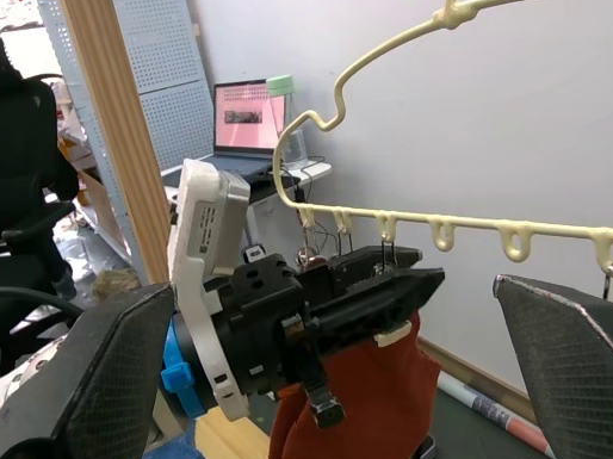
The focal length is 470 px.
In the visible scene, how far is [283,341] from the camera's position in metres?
0.209

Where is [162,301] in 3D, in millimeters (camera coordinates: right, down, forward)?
(-31, 15, 98)

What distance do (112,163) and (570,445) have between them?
492 mm

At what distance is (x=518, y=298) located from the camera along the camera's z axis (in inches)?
3.92

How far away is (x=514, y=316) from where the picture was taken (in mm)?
100

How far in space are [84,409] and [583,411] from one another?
0.252 feet

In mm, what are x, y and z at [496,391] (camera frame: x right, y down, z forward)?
(481, 411, 1168)

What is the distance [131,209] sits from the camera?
504 millimetres

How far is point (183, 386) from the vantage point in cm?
20.0

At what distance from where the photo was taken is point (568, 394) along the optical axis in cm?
7.9

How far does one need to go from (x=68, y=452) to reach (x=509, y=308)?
3.49 inches

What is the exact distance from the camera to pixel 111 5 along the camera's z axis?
464 millimetres

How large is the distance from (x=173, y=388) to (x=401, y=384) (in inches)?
6.43

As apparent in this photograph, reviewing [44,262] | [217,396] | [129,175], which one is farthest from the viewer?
[44,262]

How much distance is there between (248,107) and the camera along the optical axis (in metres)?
1.407

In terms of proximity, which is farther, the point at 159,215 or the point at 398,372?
the point at 159,215

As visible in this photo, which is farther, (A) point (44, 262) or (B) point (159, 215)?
(A) point (44, 262)

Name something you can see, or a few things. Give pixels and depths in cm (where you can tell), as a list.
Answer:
- red sock (351, 429)
- laptop (245, 115): 141.9 cm
